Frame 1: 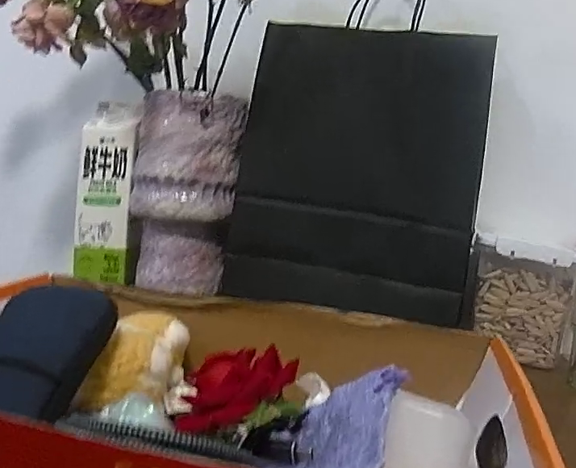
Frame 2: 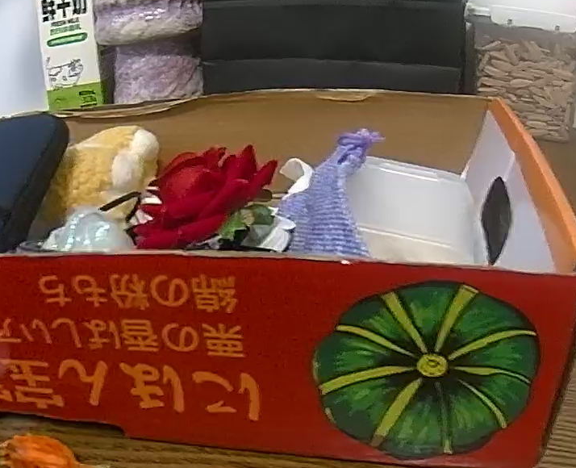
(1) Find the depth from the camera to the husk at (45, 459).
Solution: 0.169 meters.
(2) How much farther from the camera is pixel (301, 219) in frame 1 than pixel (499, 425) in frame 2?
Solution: 0.478 meters.
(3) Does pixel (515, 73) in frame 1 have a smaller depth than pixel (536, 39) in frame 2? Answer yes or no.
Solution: No.
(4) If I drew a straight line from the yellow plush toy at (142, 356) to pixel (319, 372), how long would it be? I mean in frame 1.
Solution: 0.126 meters.
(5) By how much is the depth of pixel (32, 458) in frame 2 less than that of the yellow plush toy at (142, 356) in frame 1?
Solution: 0.158 meters.
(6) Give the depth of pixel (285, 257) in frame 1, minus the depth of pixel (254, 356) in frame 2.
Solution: 0.478 meters.
